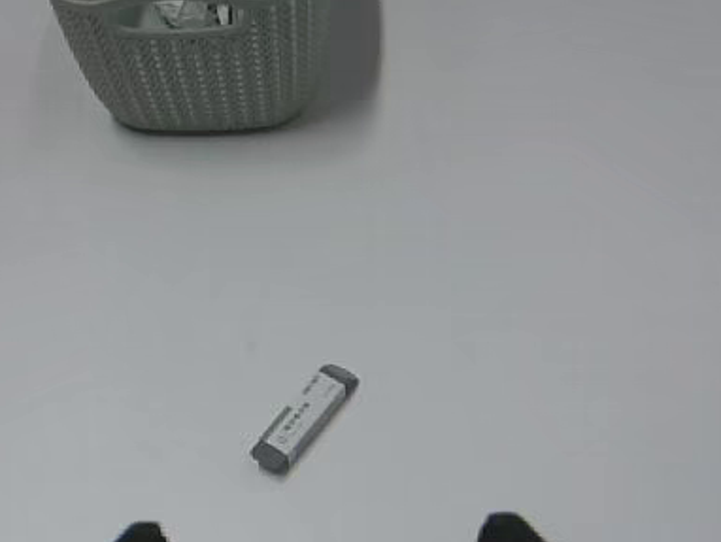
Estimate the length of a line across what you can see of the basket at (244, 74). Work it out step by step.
Physical size ≈ 13.3 cm
Edge pixels: (74, 55), (323, 55)
Size in the image = 323 - 74 = 249 px
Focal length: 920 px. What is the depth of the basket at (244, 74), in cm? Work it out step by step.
Depth = focal length * physical size / size in the image = 920 * 13.3 / 249 = 49.1 cm
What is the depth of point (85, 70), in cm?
50.4
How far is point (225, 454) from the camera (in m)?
0.409
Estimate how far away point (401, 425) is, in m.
0.413
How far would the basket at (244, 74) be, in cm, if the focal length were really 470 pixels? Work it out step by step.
Depth = focal length * physical size / size in the image = 470 * 13.3 / 249 = 25.1 cm
